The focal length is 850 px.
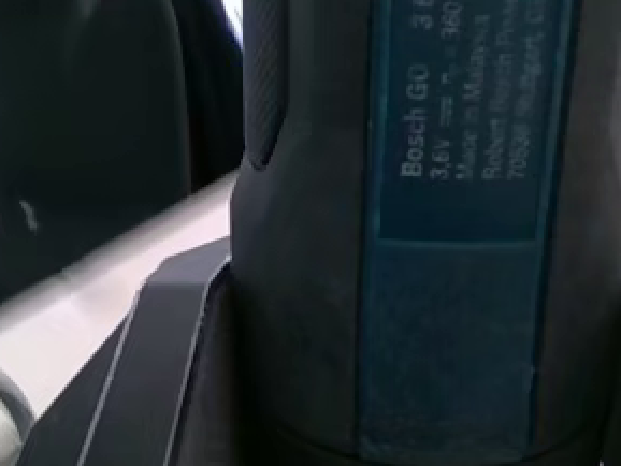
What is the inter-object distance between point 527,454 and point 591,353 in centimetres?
1.1

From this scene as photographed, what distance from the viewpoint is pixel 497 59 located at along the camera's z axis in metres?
0.063

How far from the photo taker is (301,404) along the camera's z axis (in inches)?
3.03

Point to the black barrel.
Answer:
[432,129]

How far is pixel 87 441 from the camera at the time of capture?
6.4 cm

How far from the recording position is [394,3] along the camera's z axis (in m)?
0.062

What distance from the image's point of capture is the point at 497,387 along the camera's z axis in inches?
2.85

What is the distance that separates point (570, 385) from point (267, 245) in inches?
1.18

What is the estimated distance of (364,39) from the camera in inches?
2.50

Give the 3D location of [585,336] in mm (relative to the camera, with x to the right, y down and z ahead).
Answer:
(24, 9, 73)

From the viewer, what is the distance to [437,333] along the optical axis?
71 millimetres

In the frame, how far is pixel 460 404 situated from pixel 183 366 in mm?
24

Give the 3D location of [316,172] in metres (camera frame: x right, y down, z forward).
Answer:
(0.001, -0.005, 0.068)

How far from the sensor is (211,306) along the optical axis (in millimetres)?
78
